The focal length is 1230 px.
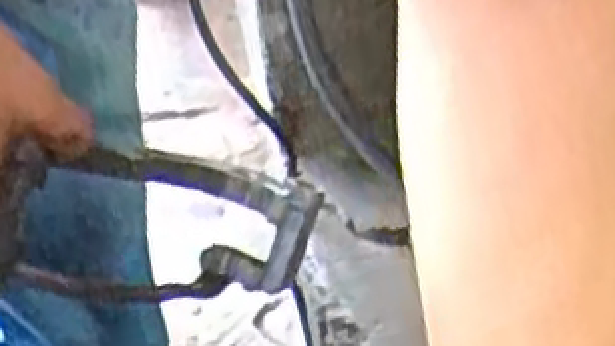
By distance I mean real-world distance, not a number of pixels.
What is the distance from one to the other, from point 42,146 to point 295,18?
26.7cm

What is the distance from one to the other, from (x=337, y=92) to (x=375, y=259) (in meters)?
0.13

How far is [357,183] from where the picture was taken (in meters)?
0.76

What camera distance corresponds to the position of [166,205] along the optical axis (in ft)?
3.70

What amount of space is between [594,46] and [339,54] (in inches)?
17.37

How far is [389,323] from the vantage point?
685 mm

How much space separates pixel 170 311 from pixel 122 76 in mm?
389

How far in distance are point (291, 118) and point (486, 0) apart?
1.506 ft

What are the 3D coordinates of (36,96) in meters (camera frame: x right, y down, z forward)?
(-0.108, -0.030, 0.494)

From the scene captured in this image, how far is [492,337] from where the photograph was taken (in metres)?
0.37

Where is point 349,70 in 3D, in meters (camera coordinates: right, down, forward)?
(0.027, -0.065, 0.792)

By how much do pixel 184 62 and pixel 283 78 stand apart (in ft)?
2.28

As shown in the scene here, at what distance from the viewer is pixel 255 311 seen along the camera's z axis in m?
1.01

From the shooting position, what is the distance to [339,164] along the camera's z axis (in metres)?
0.78

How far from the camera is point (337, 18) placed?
0.77 m

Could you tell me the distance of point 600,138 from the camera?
352 millimetres

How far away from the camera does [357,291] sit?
2.346 feet

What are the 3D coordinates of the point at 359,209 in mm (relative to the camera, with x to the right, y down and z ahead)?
(32, 23, 755)
